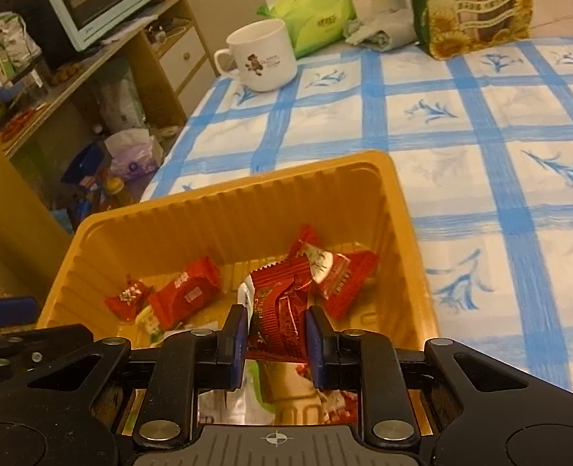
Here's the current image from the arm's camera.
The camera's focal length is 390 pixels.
Of the point at (73,302) and the point at (44,172), nearest the camera position is the point at (73,302).
The point at (245,101) is at a depth of 53.4 cm.
Relative to the camera, the point at (214,91) sits at a depth of 59.0 cm.
